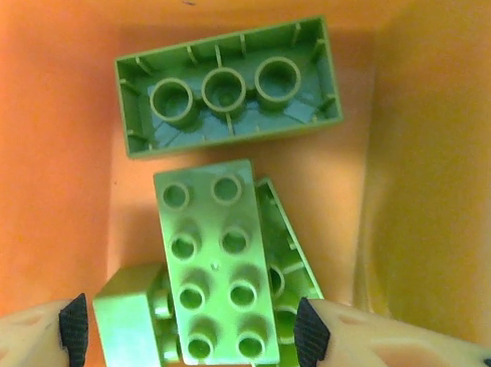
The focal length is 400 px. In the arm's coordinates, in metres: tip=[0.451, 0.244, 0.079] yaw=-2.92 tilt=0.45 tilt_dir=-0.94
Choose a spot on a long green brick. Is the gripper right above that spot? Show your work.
Long green brick: at (216, 261)
Where the gripper would land: (208, 276)
Gap right in the image ~ 0.002 m
Gap up in the image ~ 0.006 m
Image right, in the arm's axes = (cos(yaw), sin(yaw)) = (cos(-2.92), sin(-2.92)) = (-0.976, -0.220)
Image up, in the arm's axes = (-sin(yaw), cos(yaw)) = (0.220, -0.976)
Move = gap right * image right + gap up * image up = 0.002 * (-0.976, -0.220) + 0.006 * (0.220, -0.976) = (-0.001, -0.006) m
Goal = tip + move = (0.451, 0.244) + (-0.001, -0.006) = (0.450, 0.238) m
Length of the move = sqrt((-0.001)**2 + (-0.006)**2) = 0.006 m
Lined up (within 0.02 m)? 0.006 < 0.02, so yes
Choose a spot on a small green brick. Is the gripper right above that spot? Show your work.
Small green brick: at (130, 336)
Where the gripper would land: (208, 276)
Gap right in the image ~ -0.026 m
Gap up in the image ~ -0.022 m
Image right, in the arm's axes = (cos(yaw), sin(yaw)) = (cos(-2.92), sin(-2.92)) = (-0.976, -0.220)
Image up, in the arm's axes = (-sin(yaw), cos(yaw)) = (0.220, -0.976)
Move = gap right * image right + gap up * image up = -0.026 * (-0.976, -0.220) + (-0.022) * (0.220, -0.976) = (0.021, 0.027) m
Goal = tip + move = (0.451, 0.244) + (0.021, 0.027) = (0.472, 0.271) m
Length of the move = sqrt(0.021**2 + 0.027**2) = 0.034 m
Lined up (within 0.02 m)? 0.034 >= 0.02, so no
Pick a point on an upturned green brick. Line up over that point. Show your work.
Upturned green brick: at (228, 90)
Where the gripper would land: (208, 276)
Gap right in the image ~ 0.006 m
Gap up in the image ~ 0.059 m
Image right, in the arm's axes = (cos(yaw), sin(yaw)) = (cos(-2.92), sin(-2.92)) = (-0.976, -0.220)
Image up, in the arm's axes = (-sin(yaw), cos(yaw)) = (0.220, -0.976)
Move = gap right * image right + gap up * image up = 0.006 * (-0.976, -0.220) + 0.059 * (0.220, -0.976) = (0.007, -0.059) m
Goal = tip + move = (0.451, 0.244) + (0.007, -0.059) = (0.458, 0.185) m
Length of the move = sqrt(0.007**2 + (-0.059)**2) = 0.059 m
Already lined up (within 0.02 m)? 0.059 >= 0.02, so no
